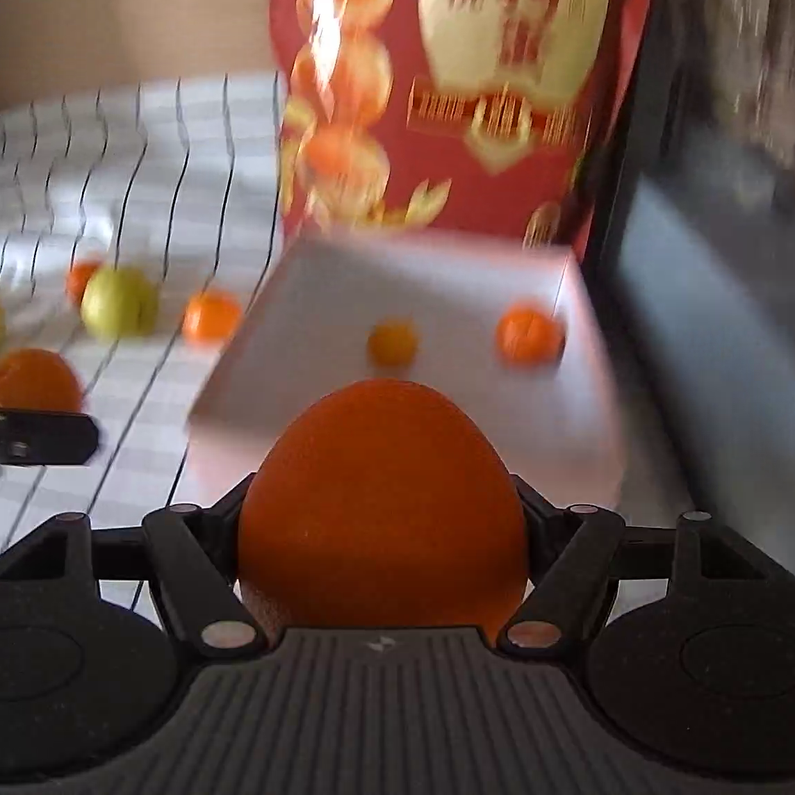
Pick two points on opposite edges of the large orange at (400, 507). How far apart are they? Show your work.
Real span ≈ 5.6 cm
Opposite edges: (243, 505), (521, 510)
Span in pixels = sqrt((521 - 243)^2 + (510 - 505)^2) = 278 px
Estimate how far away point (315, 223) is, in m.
0.40
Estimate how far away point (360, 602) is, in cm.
8.5
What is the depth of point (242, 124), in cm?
42.7
